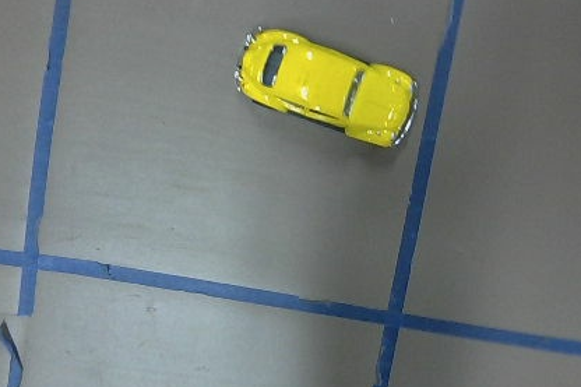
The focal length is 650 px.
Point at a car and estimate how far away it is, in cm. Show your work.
Pixel: (293, 76)
Opposite edges: (242, 56), (412, 116)
Apparent size = sqrt((412 - 242)^2 + (116 - 56)^2) = 180 px
Physical size: about 12.5 cm
Distance = focal length * physical size / apparent size = 650 * 12.5 / 180 = 45.1 cm
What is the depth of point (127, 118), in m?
0.476
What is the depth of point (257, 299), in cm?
49.2
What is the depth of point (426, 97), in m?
0.471
